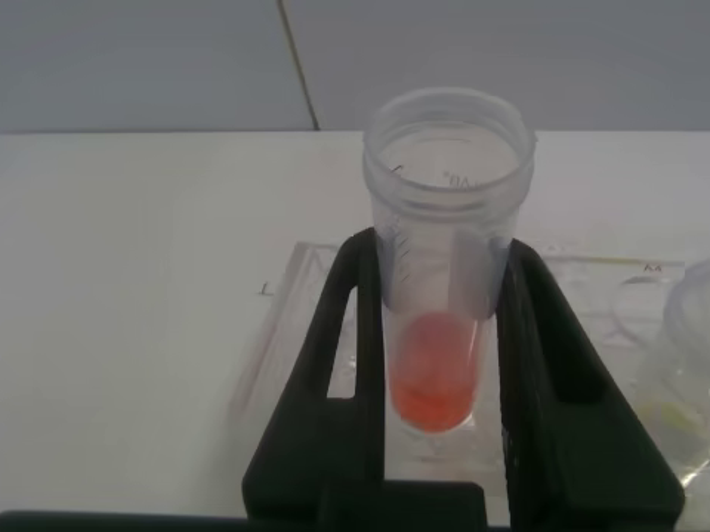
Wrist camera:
**Question:** Find the depth of the point at <630, 215>.
[1] 0.441 m
[2] 0.271 m
[3] 0.719 m
**Answer:** 2

**Question:** Which is farther from the spot the photo was taken from, the point at <210, 408> or the point at <540, 327>?
[1] the point at <210, 408>
[2] the point at <540, 327>
**Answer:** 1

**Question:** What's the distance to the point at <681, 70> from the camera position?
[1] 0.701 m
[2] 0.277 m
[3] 0.441 m
**Answer:** 2

**Question:** Which is nearest the camera out of the point at <232, 504> and the point at <253, 272>?
[1] the point at <232, 504>
[2] the point at <253, 272>
**Answer:** 1

**Question:** From the point at <540, 327>, how far is the point at <88, 330>?
[1] 0.281 m
[2] 0.146 m
**Answer:** 1

**Question:** Is distance camera to the point at <88, 330> smaller than 0.18 m?
[1] Yes
[2] No
**Answer:** 2

**Question:** Measure how far the point at <210, 408> and the point at <681, 70> are from each other.
[1] 0.139 m
[2] 0.216 m
[3] 0.334 m
**Answer:** 3

**Question:** how far is the point at <232, 504> from the point at <630, 215> in real life
[1] 0.261 m
[2] 0.143 m
**Answer:** 1

